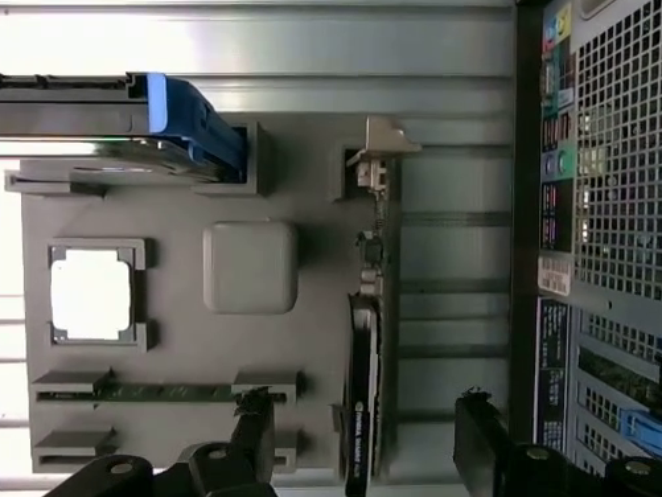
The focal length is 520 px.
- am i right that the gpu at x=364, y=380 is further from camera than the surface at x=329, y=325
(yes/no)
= no
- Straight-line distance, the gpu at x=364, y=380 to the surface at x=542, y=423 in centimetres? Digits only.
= 13.5
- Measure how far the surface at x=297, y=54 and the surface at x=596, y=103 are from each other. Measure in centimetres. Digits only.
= 16.1
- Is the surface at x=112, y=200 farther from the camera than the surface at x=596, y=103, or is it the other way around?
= surface at x=112, y=200
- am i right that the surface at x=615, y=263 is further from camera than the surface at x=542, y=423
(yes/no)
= no
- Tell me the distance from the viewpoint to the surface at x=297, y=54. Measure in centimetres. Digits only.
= 30.1
